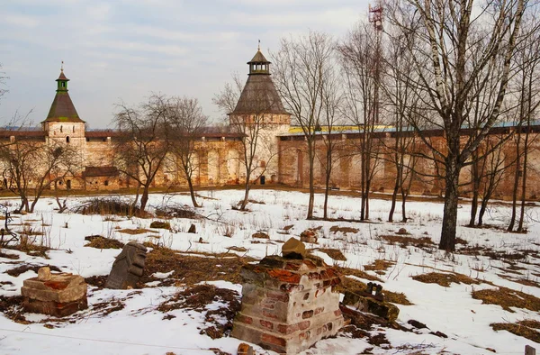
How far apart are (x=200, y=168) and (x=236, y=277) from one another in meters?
33.0

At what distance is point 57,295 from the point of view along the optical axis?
4504mm

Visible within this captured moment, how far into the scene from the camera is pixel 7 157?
1323 centimetres

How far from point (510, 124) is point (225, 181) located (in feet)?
76.8

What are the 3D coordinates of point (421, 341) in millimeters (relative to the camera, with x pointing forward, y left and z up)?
(4457, -1540, -1668)

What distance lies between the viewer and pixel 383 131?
28.9 m

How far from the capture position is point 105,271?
252 inches

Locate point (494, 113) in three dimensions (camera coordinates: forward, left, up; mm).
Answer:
(10266, -5252, 1484)

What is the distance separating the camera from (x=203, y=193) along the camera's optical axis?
3142cm

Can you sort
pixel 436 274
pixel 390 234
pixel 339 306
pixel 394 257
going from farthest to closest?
pixel 390 234, pixel 394 257, pixel 436 274, pixel 339 306

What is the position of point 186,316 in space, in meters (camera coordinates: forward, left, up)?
(4.45, 0.84, -1.41)

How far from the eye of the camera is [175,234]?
9984mm

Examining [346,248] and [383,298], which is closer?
[383,298]

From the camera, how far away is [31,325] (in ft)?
13.6

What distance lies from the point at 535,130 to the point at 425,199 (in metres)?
7.13

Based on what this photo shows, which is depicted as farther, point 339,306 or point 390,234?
point 390,234

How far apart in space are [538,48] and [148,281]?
11561 millimetres

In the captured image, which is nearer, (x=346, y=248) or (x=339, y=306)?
(x=339, y=306)

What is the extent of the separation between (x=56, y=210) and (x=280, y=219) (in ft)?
29.3

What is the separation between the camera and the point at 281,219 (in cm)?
1841

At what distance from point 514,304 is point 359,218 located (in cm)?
1388

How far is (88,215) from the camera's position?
504 inches

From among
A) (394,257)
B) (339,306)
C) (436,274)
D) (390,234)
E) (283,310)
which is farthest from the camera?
(390,234)
